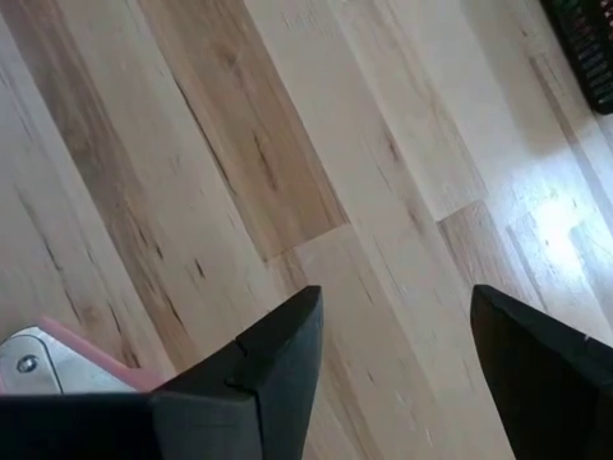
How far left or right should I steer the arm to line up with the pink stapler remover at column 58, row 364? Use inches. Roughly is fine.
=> left 4 in
